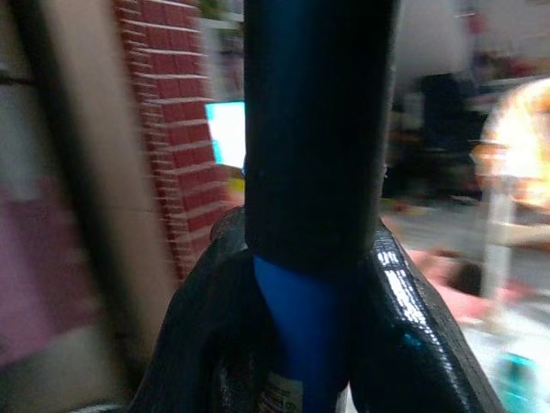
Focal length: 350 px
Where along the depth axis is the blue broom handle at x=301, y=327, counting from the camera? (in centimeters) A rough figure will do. Around 6 cm
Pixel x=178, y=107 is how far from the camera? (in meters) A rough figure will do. Around 0.77 m
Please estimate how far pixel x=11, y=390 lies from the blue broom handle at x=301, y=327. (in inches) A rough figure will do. Around 41 in
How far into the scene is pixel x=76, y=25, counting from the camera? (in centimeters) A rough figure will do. Around 79 cm
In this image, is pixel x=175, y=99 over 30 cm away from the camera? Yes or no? Yes
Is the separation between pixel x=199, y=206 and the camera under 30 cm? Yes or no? No
